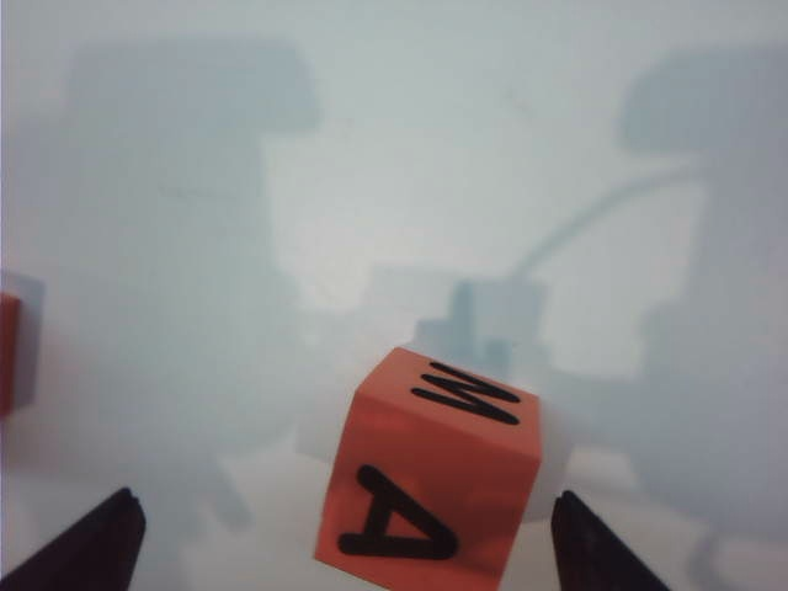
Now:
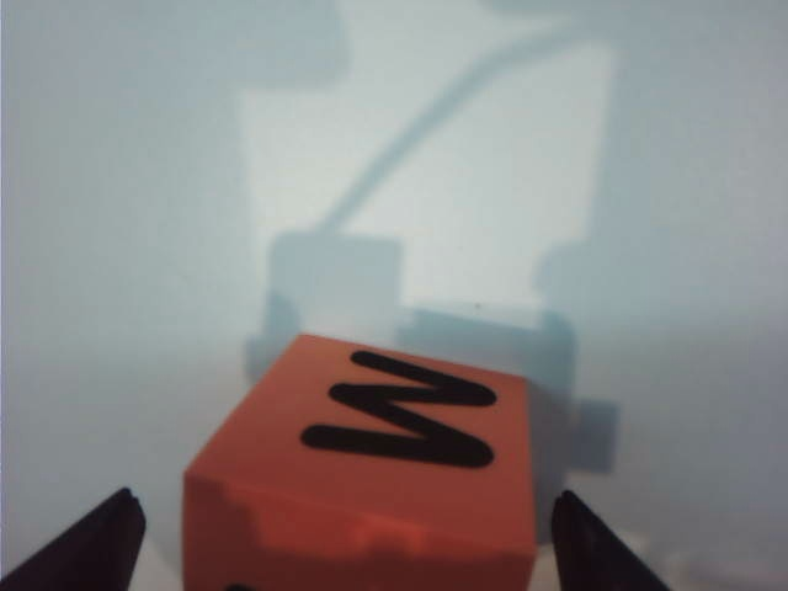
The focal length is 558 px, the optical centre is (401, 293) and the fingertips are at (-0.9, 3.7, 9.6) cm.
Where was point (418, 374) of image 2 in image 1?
[468, 377]
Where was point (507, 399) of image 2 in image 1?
[527, 402]
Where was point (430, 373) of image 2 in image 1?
[478, 381]
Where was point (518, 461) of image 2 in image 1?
[531, 426]
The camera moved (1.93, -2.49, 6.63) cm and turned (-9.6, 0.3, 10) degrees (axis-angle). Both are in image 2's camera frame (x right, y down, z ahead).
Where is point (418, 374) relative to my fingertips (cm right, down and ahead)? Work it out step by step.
Match in image 1: (468, 377)
Lens distortion: small
Without the rotation = (468, 377) rotated by (9.6, -0.3, -10) degrees = (470, 271)
Parallax in y = 271 - 374 = -103 px
Pixels from centre = 271 - 293 = -22 px
Depth = (focal length · move down - pixels from centre · move ahead) / parallax = (558 · (-2.49) - (-22) · 6.63) / (-103) = (-1389.42 - (-145.86)) / (-103) = -1243.56 / (-103) = 12.1 cm
Right of the camera = (x - centre x) · depth / focal length = (418 - 401) · 12.1 / 558 = 0.4 cm
Down from the camera = (y - centre y) · depth / focal length = (374 - 293) · 12.1 / 558 = 1.8 cm
From the fingertips = (right, down, depth) - fingertips = (0.4, 1.8, 12.1) - (-0.9, 3.7, 9.6) = (1.3, -1.9, 2.5) cm
Would the fingertips close on that exact spot? no
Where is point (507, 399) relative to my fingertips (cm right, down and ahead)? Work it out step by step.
Match in image 1: (527, 402)
Lens distortion: small
Without the rotation = (527, 402) rotated by (9.6, -0.3, -10) degrees = (531, 285)
Parallax in y = 285 - 399 = -114 px
Pixels from centre = 285 - 293 = -8 px
Depth = (focal length · move down - pixels from centre · move ahead) / parallax = (558 · (-2.49) - (-8) · 6.63) / (-114) = (-1389.42 - (-53.04)) / (-114) = -1336.38 / (-114) = 11.7 cm
Right of the camera = (x - centre x) · depth / focal length = (507 - 401) · 11.7 / 558 = 2.2 cm
Down from the camera = (y - centre y) · depth / focal length = (399 - 293) · 11.7 / 558 = 2.2 cm
From the fingertips = (right, down, depth) - fingertips = (2.2, 2.2, 11.7) - (-0.9, 3.7, 9.6) = (3.1, -1.5, 2.1) cm
Would the fingertips close on that exact spot? no
